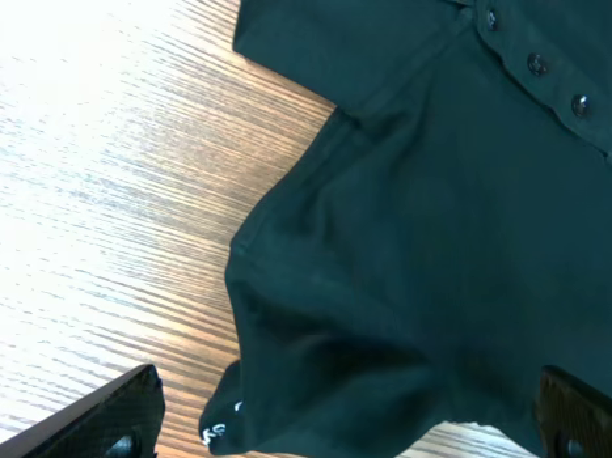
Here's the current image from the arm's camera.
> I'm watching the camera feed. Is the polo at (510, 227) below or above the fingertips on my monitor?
above
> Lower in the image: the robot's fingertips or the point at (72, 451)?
the point at (72, 451)
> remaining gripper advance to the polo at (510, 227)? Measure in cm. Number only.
16.5
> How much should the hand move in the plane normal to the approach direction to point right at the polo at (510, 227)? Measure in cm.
right 9.7, then down 3.7
